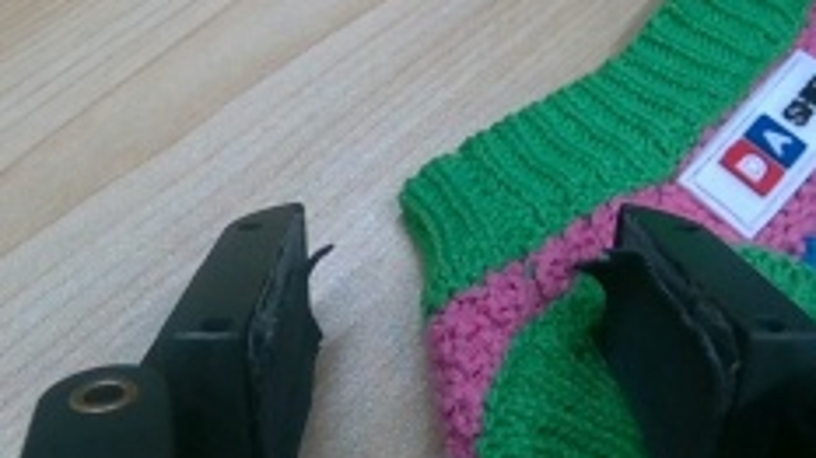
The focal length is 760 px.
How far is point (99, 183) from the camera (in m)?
0.12
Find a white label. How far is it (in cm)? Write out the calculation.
Position in the image: (765, 152)
Opposite edges: (741, 110), (811, 173)
Span in the image = √((811 − 741)² + (173 − 110)²) = 94 px
Real span ≈ 1.4 cm
Depth = focal length × real span / span in the image = 760 × 1.4 / 94 = 11.3 cm
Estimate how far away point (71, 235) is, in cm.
11.6
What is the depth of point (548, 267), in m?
0.10
